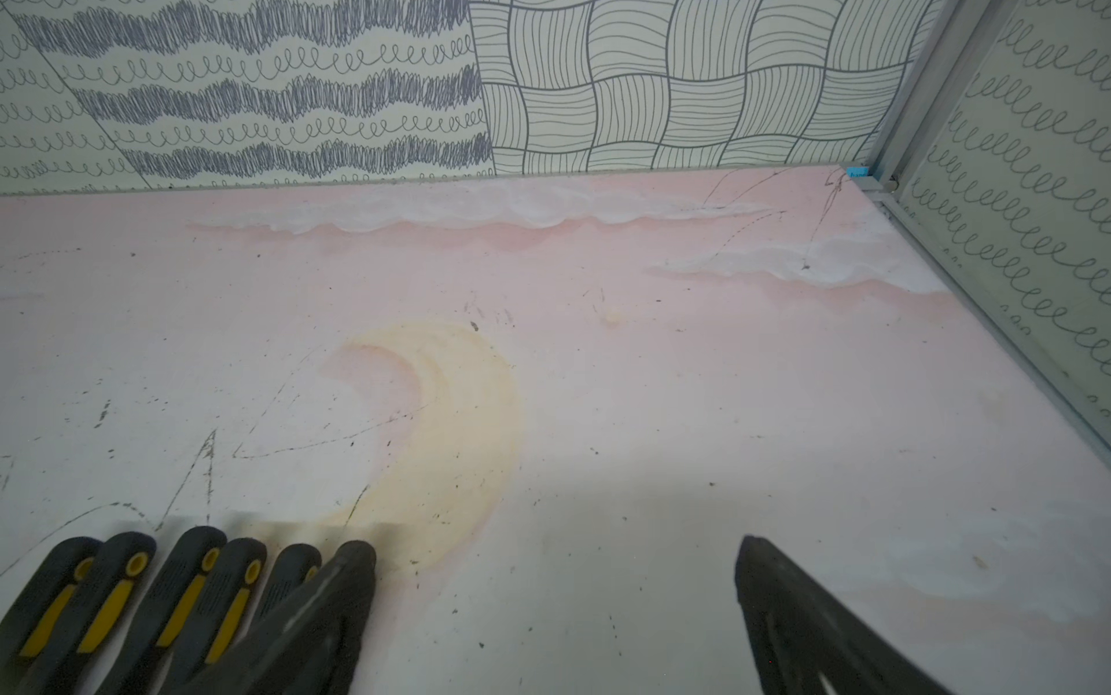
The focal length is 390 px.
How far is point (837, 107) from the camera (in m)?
0.37
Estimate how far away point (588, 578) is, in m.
0.16
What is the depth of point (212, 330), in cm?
27.4
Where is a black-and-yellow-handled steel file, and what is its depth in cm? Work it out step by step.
Position in the image: (164, 609)
Endpoints: (140, 603), (183, 625)
Span in the image = √((183 − 140)² + (625 − 603)²) = 48 px
Physical span ≈ 1.9 cm
Depth = focal length × physical span / span in the image = 390 × 1.9 / 48 = 15.4 cm
